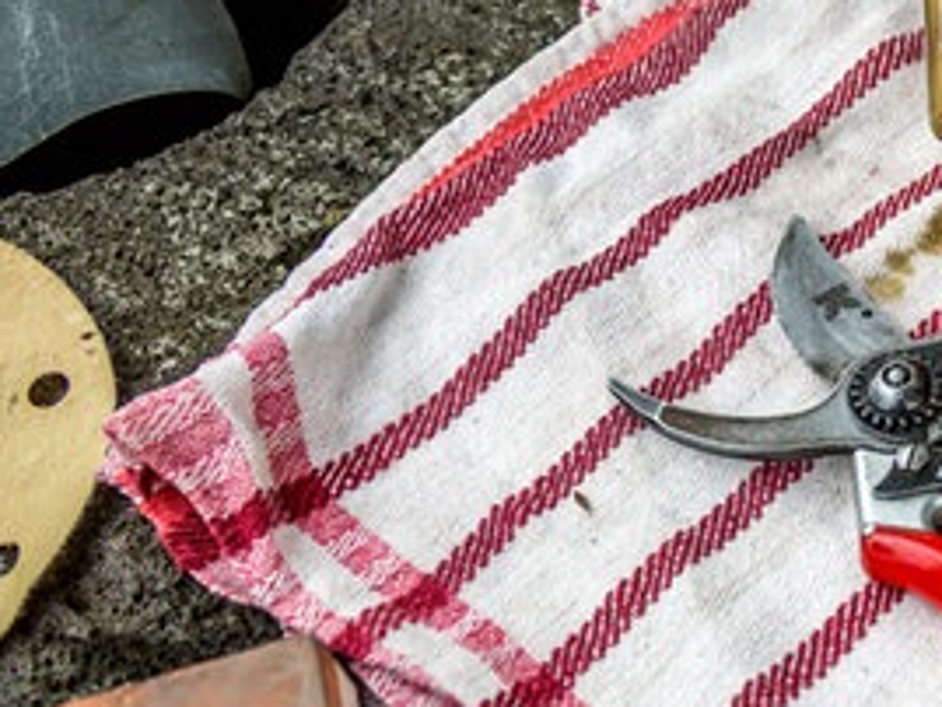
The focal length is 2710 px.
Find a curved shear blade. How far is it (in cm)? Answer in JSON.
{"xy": [751, 428], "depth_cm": 63.4}
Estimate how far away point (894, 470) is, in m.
0.621
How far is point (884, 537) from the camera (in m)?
0.617
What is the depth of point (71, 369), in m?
0.667
